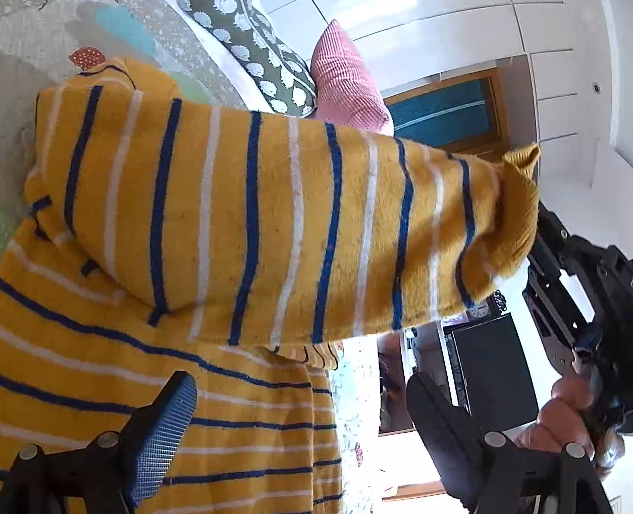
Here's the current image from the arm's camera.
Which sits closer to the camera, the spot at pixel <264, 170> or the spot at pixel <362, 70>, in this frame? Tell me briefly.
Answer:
The spot at pixel <264, 170> is closer to the camera.
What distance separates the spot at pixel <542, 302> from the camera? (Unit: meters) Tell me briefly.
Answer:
The depth is 0.187m.
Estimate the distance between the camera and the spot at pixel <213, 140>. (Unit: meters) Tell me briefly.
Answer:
0.135m, roughly.
